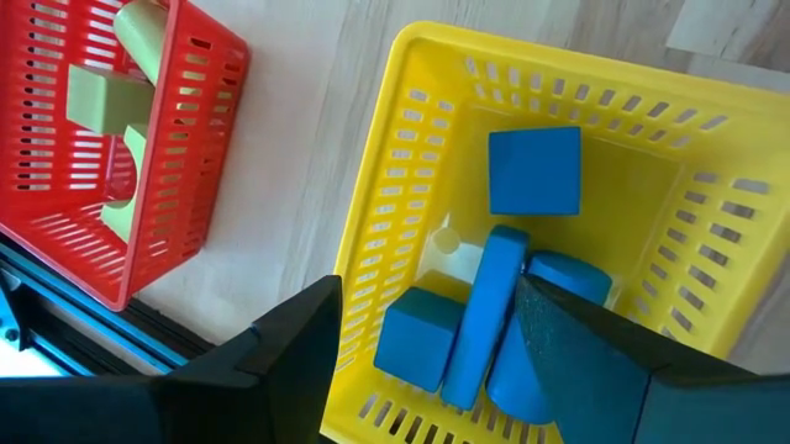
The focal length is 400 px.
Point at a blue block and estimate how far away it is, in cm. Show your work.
Location: (533, 154)
Endpoints: (489, 171), (580, 171)
Size in pixels = 580 - 489 = 91 px
Actual size ≈ 3.0 cm
Depth = focal length * actual size / size in pixels = 400 * 3.0 / 91 = 13.2 cm
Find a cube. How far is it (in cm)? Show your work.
Location: (111, 98)
Endpoints: (102, 133), (113, 72)
Size in pixels = sqrt((113 - 102)^2 + (133 - 72)^2) = 62 px
Actual size ≈ 3.3 cm
Depth = focal length * actual size / size in pixels = 400 * 3.3 / 62 = 21.3 cm
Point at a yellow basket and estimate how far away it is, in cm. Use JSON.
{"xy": [679, 227], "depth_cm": 13.9}
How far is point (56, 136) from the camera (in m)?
0.230
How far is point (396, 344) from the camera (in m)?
0.168
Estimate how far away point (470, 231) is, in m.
0.181
